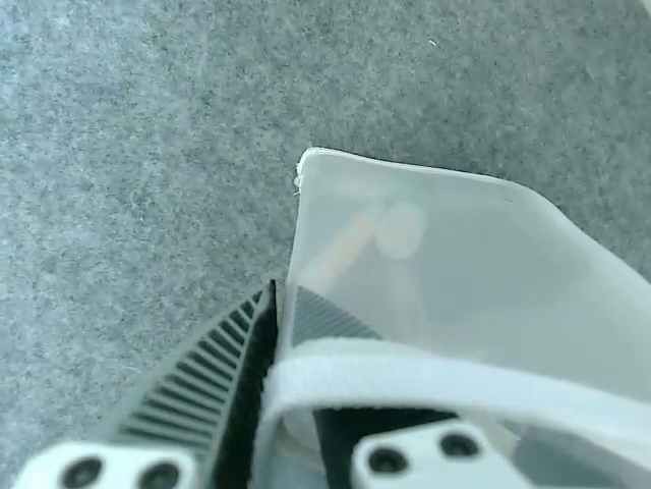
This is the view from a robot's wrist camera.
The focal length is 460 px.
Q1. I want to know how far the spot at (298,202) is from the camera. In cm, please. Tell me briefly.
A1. In camera coordinates, the spot at (298,202) has a depth of 26.5 centimetres.

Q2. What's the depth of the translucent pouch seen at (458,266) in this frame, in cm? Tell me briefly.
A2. In this image, the depth of the translucent pouch seen at (458,266) is roughly 27.8 centimetres.

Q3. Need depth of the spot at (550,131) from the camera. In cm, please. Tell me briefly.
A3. Seen from the camera, the spot at (550,131) lies at a depth of 29.1 centimetres.

